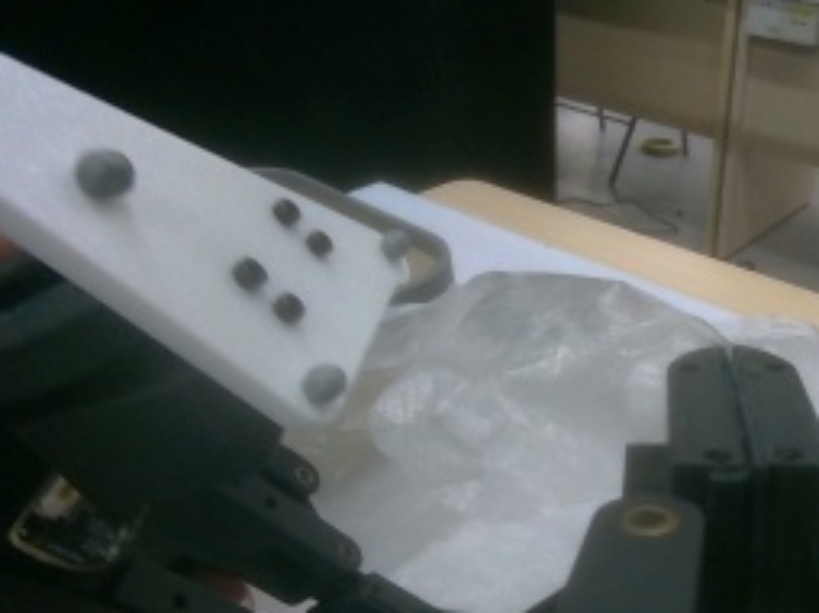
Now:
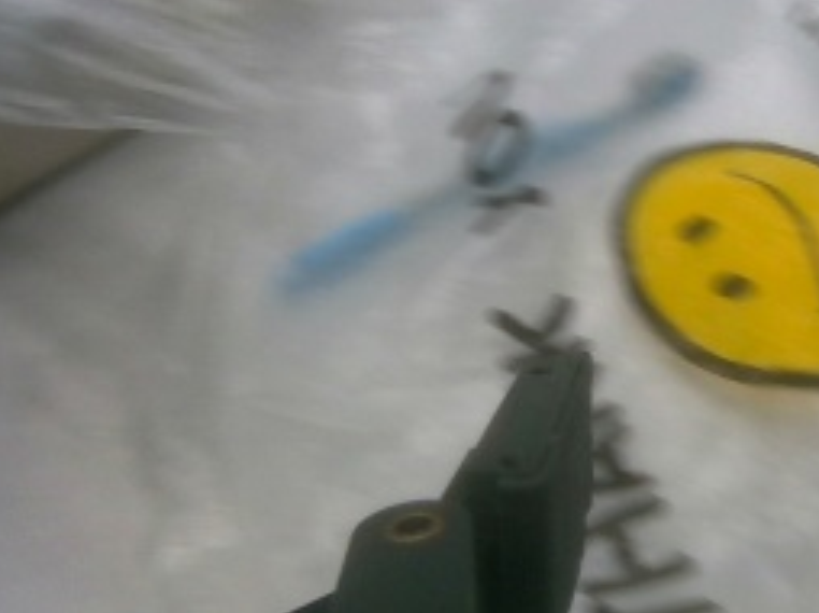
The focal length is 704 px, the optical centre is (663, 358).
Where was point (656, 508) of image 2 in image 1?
out of view
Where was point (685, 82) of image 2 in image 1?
hidden
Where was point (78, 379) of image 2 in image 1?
out of view
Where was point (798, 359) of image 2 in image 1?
out of view
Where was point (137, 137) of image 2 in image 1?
hidden
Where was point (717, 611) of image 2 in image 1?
out of view
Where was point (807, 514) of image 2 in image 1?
out of view
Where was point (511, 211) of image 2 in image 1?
out of view
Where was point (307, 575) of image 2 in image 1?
out of view
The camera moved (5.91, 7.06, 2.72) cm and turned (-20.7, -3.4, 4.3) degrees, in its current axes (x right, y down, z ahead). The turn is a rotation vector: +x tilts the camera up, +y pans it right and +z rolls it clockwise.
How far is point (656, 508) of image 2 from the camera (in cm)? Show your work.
Match in image 1: out of view, so can't triangulate
Estimated depth ≈ 19.1 cm
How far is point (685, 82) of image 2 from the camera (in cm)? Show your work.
Match in image 1: hidden, so can't triangulate
Estimated depth ≈ 29.4 cm
